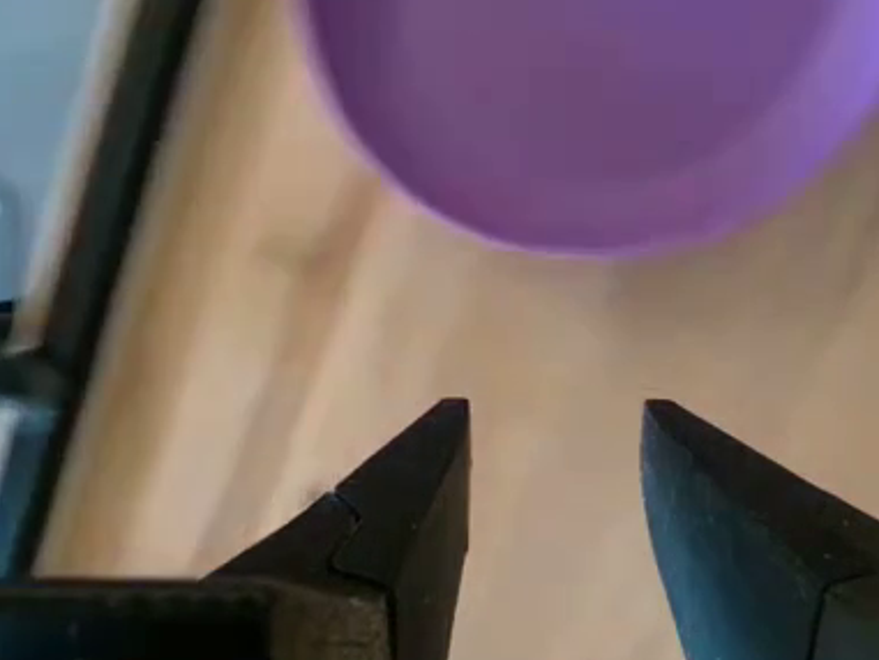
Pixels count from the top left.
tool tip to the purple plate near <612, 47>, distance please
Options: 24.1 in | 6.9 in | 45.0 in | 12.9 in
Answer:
6.9 in
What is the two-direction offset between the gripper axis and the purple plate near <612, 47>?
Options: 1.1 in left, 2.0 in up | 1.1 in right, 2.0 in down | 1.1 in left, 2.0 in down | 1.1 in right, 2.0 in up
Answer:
1.1 in right, 2.0 in up
